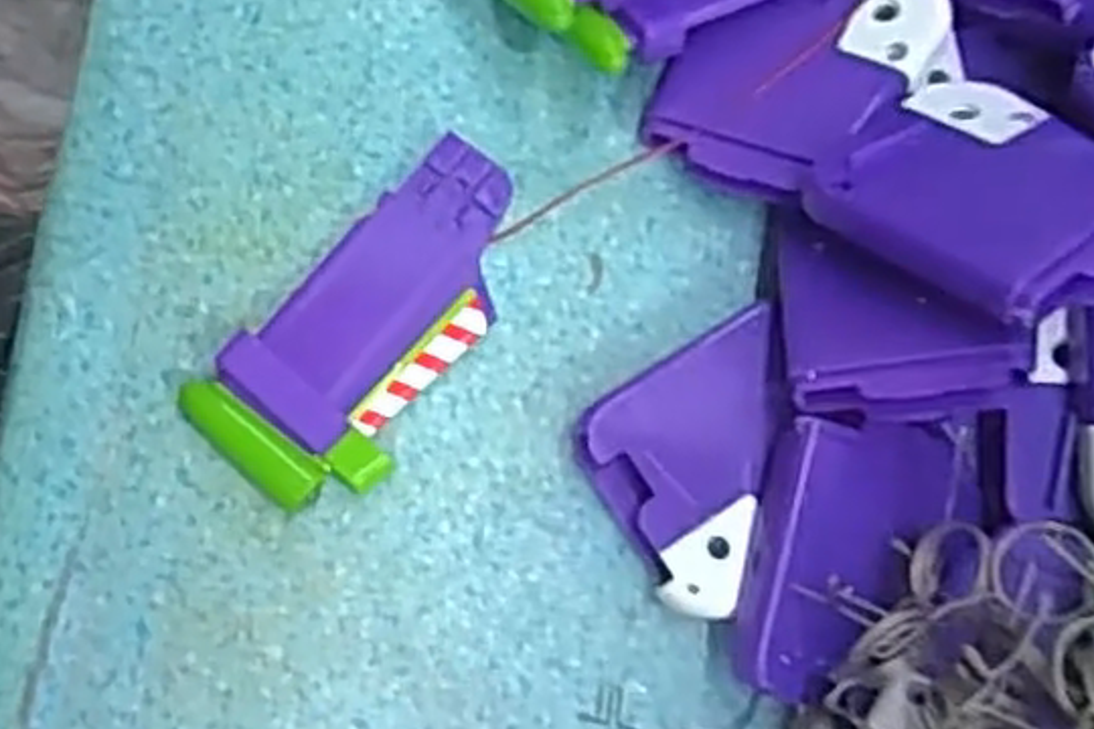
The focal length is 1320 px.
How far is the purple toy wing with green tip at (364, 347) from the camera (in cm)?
29.7
